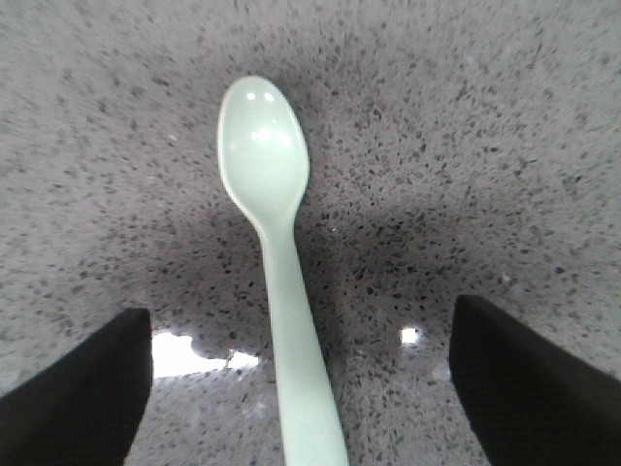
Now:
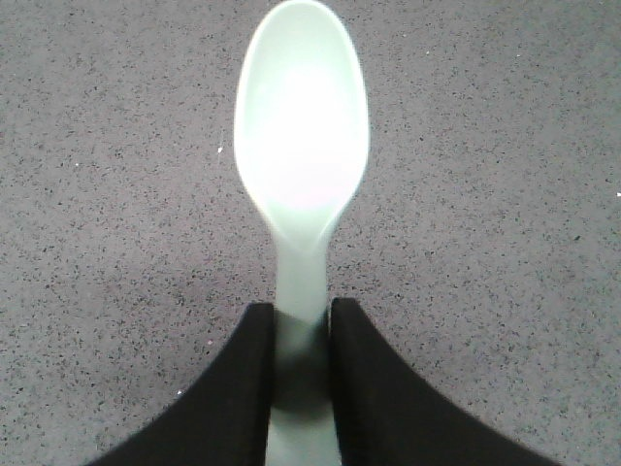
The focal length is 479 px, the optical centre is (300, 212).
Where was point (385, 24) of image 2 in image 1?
out of view
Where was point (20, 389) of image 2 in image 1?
out of view
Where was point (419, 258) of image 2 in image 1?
[549, 193]
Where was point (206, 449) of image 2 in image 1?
on the gripper
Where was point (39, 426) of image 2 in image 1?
out of view
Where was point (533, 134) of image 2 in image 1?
out of view
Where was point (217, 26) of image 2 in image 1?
out of view
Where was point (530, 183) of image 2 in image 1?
out of view
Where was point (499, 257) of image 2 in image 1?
out of view
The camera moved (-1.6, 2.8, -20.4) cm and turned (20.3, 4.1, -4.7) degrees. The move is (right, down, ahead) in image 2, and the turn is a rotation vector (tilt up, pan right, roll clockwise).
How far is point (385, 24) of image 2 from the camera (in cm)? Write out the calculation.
Same point in image 1: out of view, so can't triangulate
Depth by eye ≈ 47.7 cm
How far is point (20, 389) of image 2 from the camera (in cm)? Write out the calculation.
Same point in image 1: out of view, so can't triangulate
Depth by eye ≈ 32.0 cm
